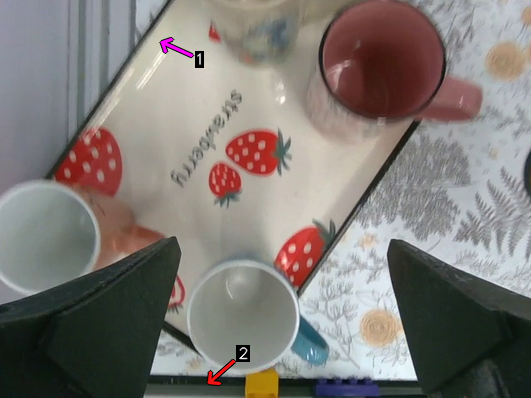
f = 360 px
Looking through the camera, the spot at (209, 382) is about 366 millimetres away.
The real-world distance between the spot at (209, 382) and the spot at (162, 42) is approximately 347 millimetres.
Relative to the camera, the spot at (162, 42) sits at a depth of 359 millimetres.
